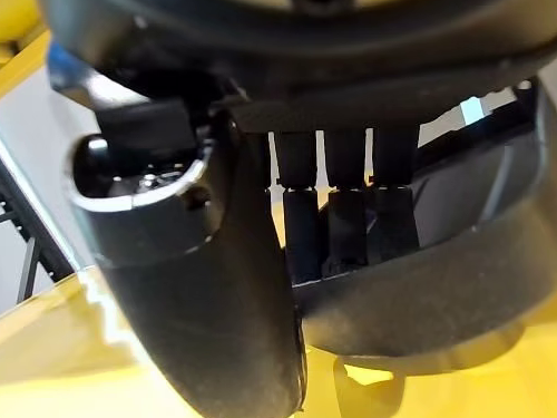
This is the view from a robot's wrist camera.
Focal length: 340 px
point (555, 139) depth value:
89 millimetres
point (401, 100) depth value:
63 millimetres
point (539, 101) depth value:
100 millimetres
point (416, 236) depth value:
100 millimetres
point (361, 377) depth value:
125 millimetres
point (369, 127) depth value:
78 millimetres
